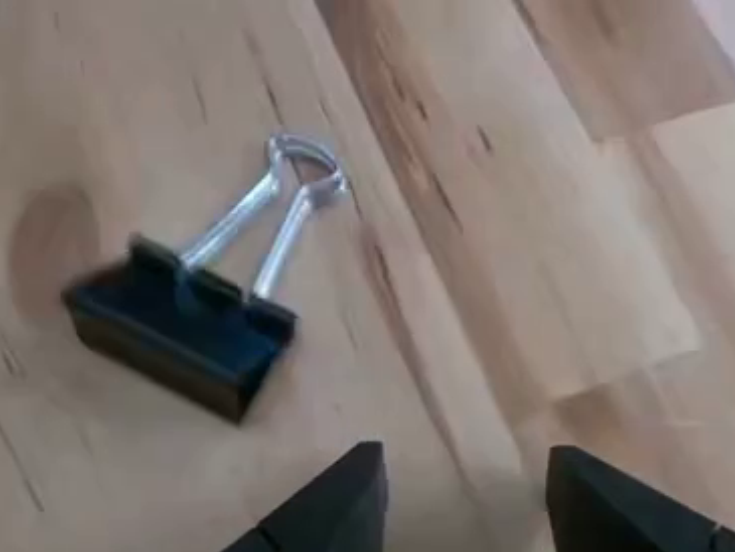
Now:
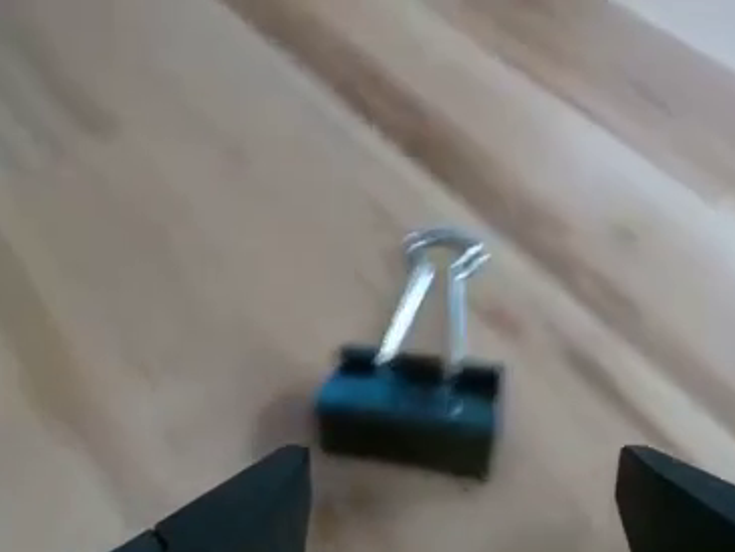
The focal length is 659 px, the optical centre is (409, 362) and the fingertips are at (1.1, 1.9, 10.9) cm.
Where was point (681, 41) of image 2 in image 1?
out of view
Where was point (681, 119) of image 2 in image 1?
[619, 50]
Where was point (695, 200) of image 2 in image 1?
[581, 131]
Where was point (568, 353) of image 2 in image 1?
[364, 239]
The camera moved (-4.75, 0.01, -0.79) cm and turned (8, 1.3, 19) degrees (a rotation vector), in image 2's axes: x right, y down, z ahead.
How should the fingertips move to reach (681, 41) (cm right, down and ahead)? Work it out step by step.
In image 1: out of view, so can't triangulate
Estimated depth ≈ 18.0 cm
Right of the camera = (x - centre x) × depth / focal length = (681 - 409) × 18.0 / 659 = 7.4 cm
Down from the camera = (y - centre y) × depth / focal length = (41 - 362) × 18.0 / 659 = -8.8 cm
Offset = (right, down, depth) - fingertips = (7.4, -8.8, 18.0) - (1.1, 1.9, 10.9) = (6.3, -10.7, 7.1) cm
Between the fingers? no
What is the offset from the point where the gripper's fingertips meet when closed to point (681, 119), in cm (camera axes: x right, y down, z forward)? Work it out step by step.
In image 1: (619, 50)
Lens distortion: small
Corrected for the turn = (619, 50) rotated by (-8, -1.3, -19) degrees = (500, 112)
Disparity in x = 500 - 681 = -181 px
Pixels from centre = 500 - 409 = 91 px
Depth = (focal length × move right - pixels from centre × move ahead) / disparity = (659 × (-4.75) - 91 × (-0.79)) / (-181) = (-3130.25 - (-71.89)) / (-181) = -3058.36 / (-181) = 16.9 cm
Right of the camera = (x - centre x) × depth / focal length = (681 - 409) × 16.9 / 659 = 7.0 cm
Down from the camera = (y - centre y) × depth / focal length = (119 - 362) × 16.9 / 659 = -6.2 cm
Offset = (right, down, depth) - fingertips = (7.0, -6.2, 16.9) - (1.1, 1.9, 10.9) = (5.9, -8.1, 6.0) cm
Between the fingers? no
